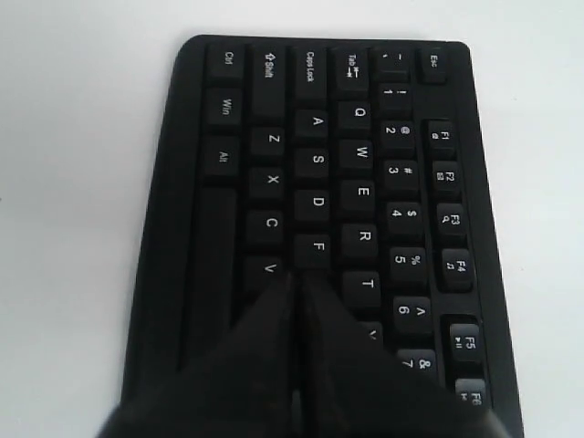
I'm about to grab the key seen at [268, 58]. How wide is it (m)? Digits only.
0.015
